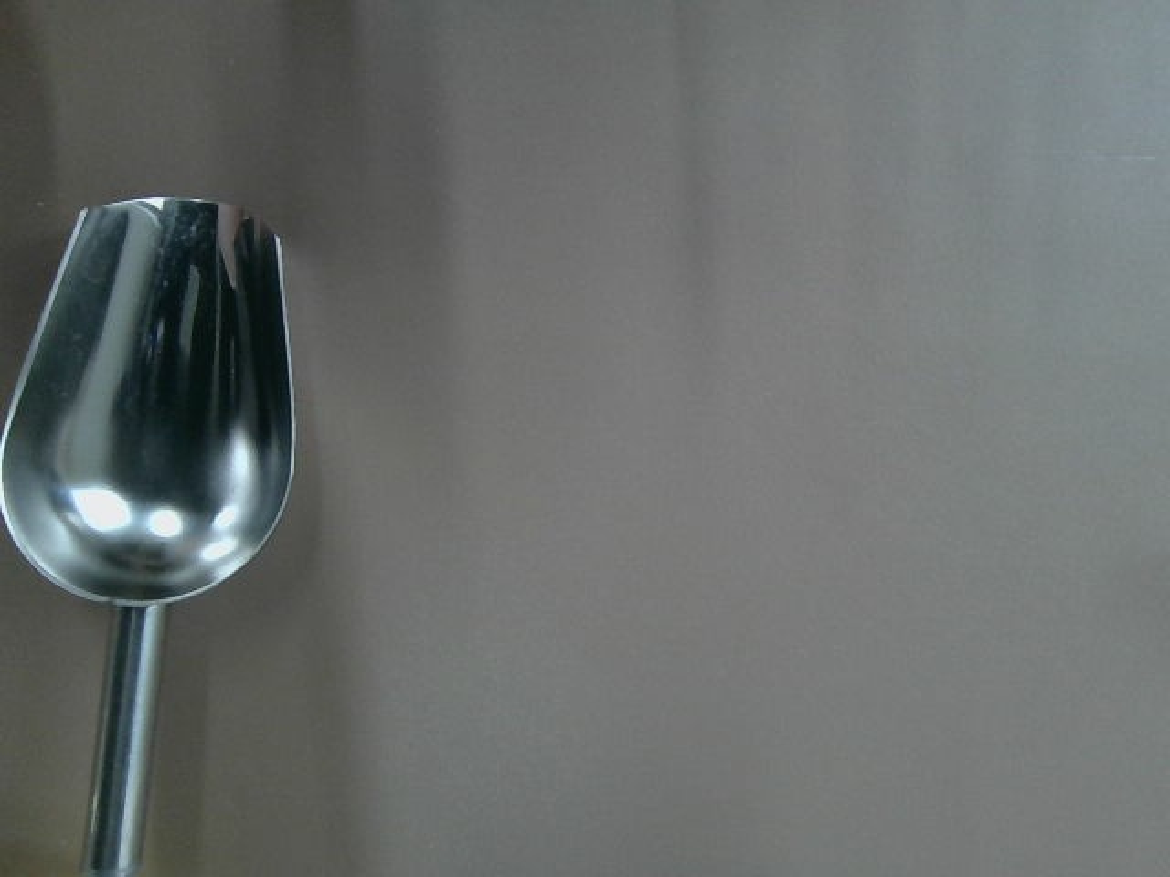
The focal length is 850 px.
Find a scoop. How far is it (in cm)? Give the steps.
Location: (147, 402)
Endpoints: (147, 200), (147, 782)
Size in pixels = 782 - 200 = 582 px
True size ~ 20.2 cm
Depth = focal length * true size / size in pixels = 850 * 20.2 / 582 = 29.5 cm
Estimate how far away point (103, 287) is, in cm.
29.1
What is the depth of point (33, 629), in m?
0.325
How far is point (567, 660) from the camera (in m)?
0.347
